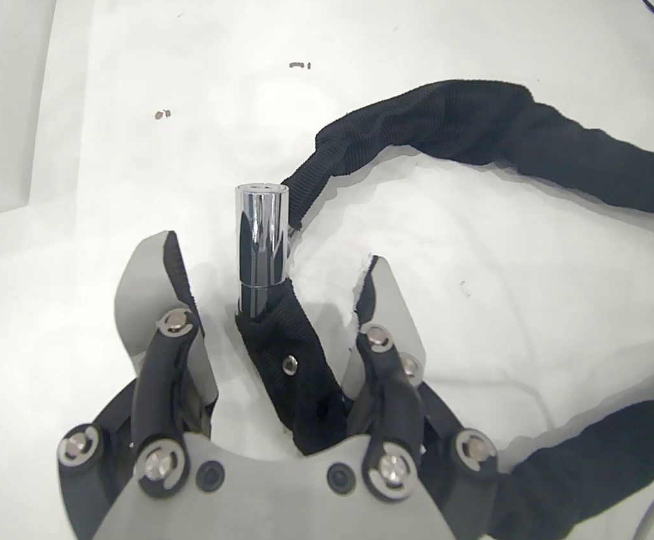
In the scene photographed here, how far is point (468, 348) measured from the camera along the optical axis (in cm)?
13.1

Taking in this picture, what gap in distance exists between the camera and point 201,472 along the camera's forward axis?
5.7cm

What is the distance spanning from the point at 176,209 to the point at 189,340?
3.64 inches

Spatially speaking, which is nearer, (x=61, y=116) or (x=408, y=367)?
(x=408, y=367)

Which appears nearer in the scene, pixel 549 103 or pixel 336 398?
pixel 336 398

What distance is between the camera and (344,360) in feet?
0.422

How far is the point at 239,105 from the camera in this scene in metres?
0.156

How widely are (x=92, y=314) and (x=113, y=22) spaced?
193 millimetres

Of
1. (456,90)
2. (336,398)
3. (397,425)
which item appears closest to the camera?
(397,425)

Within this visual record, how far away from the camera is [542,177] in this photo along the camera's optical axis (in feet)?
0.476

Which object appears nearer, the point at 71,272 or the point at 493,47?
the point at 71,272

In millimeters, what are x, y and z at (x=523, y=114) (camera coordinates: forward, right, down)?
(132, 80, -64)

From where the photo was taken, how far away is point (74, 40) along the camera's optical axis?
16.9cm

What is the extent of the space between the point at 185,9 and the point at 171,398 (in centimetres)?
22.8

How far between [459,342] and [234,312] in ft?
0.307

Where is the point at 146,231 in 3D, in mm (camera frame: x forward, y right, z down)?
(140, -89, -19)

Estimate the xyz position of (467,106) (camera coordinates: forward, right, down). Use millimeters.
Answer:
(132, 58, -67)

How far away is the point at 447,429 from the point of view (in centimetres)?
8.0

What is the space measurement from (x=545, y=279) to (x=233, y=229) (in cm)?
13.5

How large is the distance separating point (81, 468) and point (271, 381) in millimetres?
65

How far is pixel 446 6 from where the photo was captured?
0.171 meters

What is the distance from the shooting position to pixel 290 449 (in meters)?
0.122

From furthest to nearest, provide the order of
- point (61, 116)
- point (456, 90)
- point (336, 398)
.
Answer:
point (61, 116) > point (456, 90) > point (336, 398)
